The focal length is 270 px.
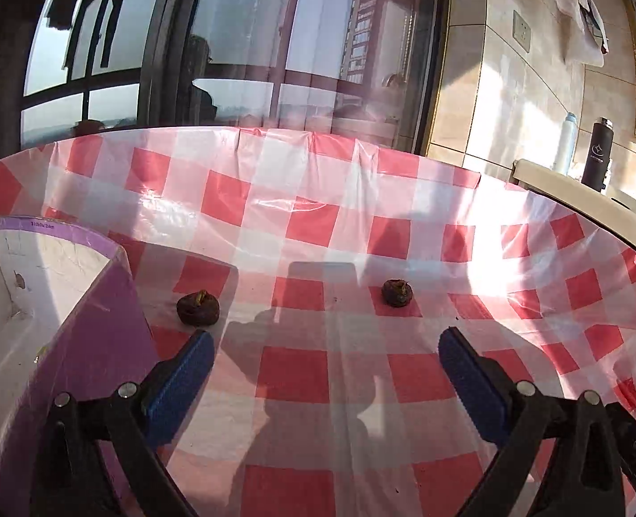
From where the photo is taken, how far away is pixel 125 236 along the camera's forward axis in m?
0.285

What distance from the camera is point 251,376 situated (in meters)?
0.204

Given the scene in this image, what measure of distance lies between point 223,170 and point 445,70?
0.515m

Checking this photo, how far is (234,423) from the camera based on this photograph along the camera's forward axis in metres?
0.164

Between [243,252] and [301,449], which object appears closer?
[301,449]

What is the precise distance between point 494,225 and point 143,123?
0.562 meters

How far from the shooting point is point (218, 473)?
12.7 centimetres

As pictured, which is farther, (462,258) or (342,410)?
(462,258)

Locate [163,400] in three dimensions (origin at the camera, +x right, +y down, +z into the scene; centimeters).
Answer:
(-4.6, 4.2, 6.4)

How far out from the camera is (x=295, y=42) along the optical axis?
47.6 cm

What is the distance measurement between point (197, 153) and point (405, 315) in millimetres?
307

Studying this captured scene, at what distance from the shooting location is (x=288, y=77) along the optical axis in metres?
0.518

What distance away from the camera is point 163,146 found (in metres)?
0.275

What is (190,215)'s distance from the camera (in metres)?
0.311

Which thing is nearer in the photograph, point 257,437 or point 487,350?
point 257,437

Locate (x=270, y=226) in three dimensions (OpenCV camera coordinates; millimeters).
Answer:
(-58, -39, 333)

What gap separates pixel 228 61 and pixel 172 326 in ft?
1.707

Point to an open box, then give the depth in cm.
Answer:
[106, 341], 9.9 cm

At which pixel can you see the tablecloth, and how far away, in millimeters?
[329, 430], 170 millimeters
